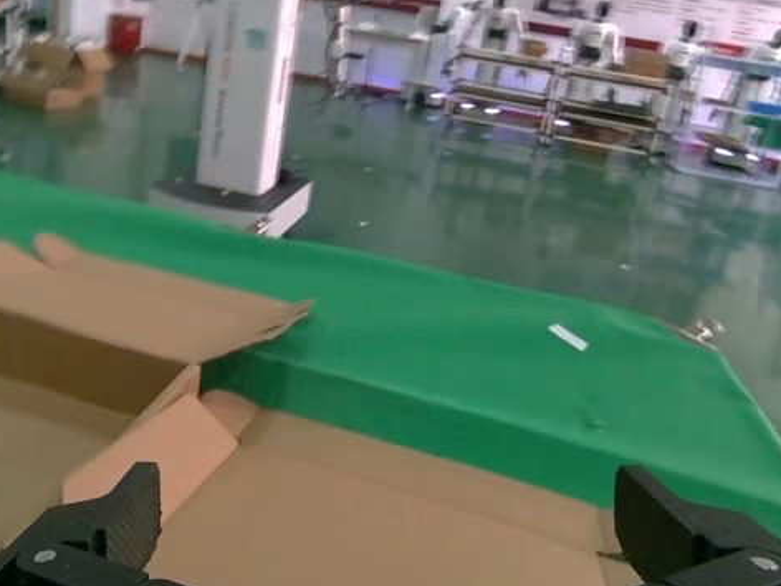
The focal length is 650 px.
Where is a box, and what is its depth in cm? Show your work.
Location: (60, 75)
Endpoints: (21, 69), (102, 84)
Span in pixels = √((102 − 21)² + (84 − 69)²) = 82 px
True span ≈ 62.1 cm
Distance = focal length × true span ÷ span in pixels = 650 × 62.1 ÷ 82 = 492.3 cm
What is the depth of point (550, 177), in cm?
485.4
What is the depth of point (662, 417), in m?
0.531
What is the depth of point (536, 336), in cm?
64.0
